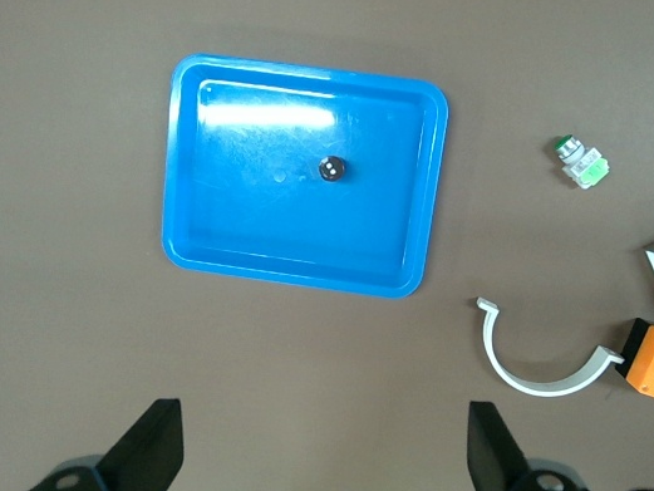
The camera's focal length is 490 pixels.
closest between the spot at 237,448 and the capacitor seen at 334,170:
The capacitor seen at 334,170.
the spot at 503,73 camera distance:
57.2 cm.
camera depth of the spot at 620,487:
64.4 cm.
